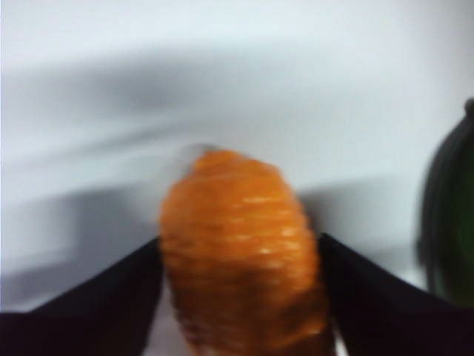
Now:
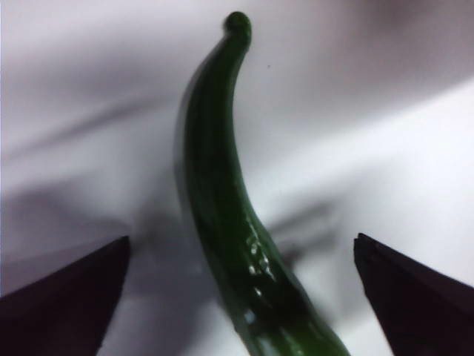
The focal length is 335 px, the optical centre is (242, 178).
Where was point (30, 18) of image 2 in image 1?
[292, 74]
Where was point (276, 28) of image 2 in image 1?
out of view
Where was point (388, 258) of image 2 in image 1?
on the gripper
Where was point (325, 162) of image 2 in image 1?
out of view
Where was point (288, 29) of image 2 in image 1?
out of view
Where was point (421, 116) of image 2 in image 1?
out of view
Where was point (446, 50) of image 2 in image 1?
out of view
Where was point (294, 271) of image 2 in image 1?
on the gripper
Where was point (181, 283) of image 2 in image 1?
on the gripper
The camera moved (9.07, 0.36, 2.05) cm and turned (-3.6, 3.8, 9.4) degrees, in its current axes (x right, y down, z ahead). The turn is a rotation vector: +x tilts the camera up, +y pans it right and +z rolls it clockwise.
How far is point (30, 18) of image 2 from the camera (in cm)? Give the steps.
Same point in image 1: (292, 74)
Lens distortion: small
Corrected for the turn = (292, 74) rotated by (3.6, -3.8, -9.4) degrees = (251, 46)
Shift in x = 251 − 30 = 221 px
Pixels from centre = 251 − 242 = 9 px
Depth = (focal length × move right − pixels from centre × move ahead) ÷ shift = (335 × 9.07 − 9 × 2.05) ÷ 221 = (3038.45 − 18.45) ÷ 221 = 3020 ÷ 221 = 13.7 cm
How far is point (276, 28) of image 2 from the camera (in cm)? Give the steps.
Same point in image 1: out of view, so can't triangulate
Estimated depth ≈ 14.9 cm
